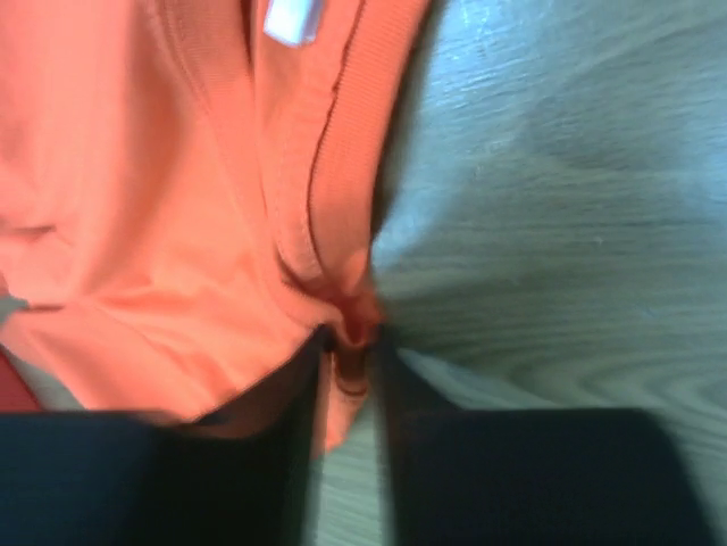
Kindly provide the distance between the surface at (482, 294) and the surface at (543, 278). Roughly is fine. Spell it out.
two centimetres
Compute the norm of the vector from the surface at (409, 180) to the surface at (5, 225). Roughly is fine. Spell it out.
twenty-four centimetres
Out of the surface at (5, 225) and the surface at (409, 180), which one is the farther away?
the surface at (5, 225)
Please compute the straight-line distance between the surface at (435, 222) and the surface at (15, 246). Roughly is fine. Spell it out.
twenty-four centimetres
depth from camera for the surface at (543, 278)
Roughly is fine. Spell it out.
eleven centimetres
